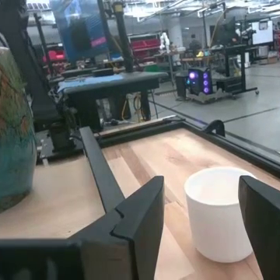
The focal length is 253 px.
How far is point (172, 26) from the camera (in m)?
5.329
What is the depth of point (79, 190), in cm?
21.0
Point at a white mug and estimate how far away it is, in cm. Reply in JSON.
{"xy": [217, 210], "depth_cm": 27.2}
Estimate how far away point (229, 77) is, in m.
4.835
